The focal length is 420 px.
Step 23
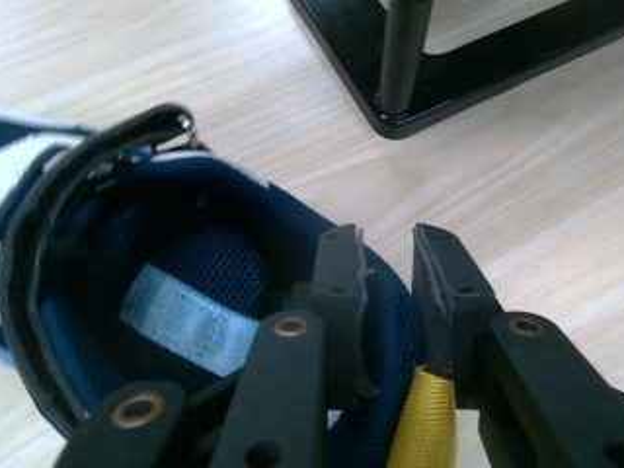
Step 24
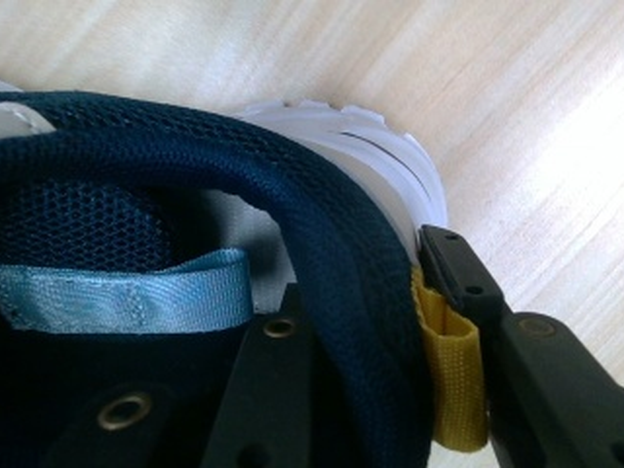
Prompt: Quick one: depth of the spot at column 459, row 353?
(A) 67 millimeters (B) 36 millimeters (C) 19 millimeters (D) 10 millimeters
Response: A

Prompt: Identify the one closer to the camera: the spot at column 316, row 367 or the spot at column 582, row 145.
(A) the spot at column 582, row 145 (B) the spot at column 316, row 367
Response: B

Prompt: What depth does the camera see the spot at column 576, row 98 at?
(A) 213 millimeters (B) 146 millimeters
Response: B

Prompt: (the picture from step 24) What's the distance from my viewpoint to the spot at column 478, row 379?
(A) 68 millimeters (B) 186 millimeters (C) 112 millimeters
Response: A

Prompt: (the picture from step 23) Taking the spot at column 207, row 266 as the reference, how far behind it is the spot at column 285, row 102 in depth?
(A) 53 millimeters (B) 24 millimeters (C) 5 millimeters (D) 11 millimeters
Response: A

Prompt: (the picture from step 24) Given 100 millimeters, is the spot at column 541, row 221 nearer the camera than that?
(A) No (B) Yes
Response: A

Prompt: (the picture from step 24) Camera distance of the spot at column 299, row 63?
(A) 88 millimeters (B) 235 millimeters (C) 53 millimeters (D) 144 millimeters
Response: D

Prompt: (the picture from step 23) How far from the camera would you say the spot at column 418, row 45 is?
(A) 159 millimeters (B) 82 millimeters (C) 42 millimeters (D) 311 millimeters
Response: A

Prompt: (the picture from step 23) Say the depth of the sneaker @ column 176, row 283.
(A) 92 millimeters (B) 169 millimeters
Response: B

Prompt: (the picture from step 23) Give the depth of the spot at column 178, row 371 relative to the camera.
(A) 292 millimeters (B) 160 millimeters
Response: B

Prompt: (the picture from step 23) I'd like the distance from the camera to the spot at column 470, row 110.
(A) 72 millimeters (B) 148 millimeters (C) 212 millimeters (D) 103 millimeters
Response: C

